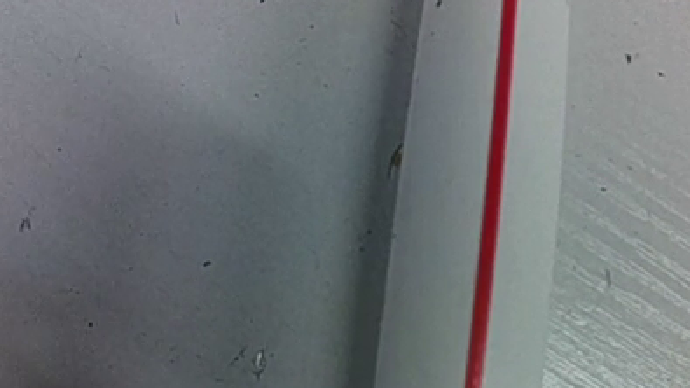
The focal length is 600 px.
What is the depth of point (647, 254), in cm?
10.6
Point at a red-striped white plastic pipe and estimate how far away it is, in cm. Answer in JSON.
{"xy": [460, 353], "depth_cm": 9.1}
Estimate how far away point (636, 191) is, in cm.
10.7
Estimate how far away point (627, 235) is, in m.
0.11
